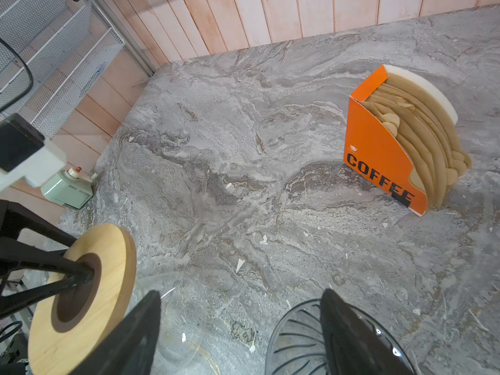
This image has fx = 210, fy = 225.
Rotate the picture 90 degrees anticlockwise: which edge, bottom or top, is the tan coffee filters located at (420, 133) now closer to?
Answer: top
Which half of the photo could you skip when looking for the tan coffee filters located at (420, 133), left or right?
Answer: left
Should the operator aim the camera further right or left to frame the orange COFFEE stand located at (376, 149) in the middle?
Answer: right
